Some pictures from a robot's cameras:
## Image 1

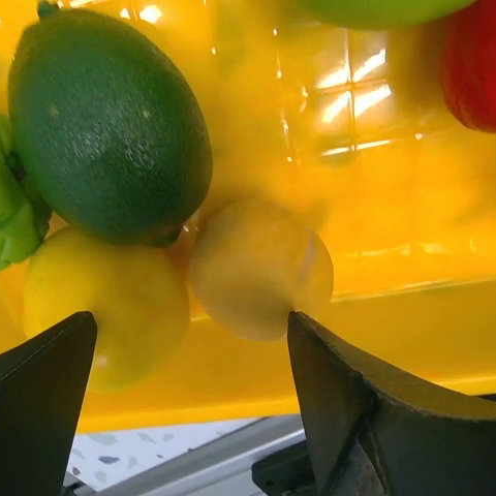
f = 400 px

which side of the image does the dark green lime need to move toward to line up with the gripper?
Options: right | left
right
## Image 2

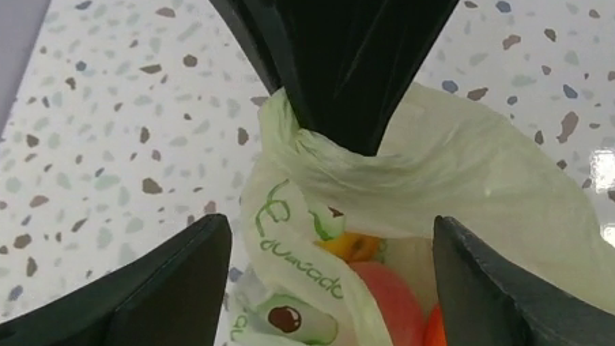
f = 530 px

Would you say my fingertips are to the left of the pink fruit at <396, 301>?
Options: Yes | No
Yes
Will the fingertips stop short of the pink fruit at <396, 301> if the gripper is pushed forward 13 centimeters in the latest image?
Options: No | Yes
No
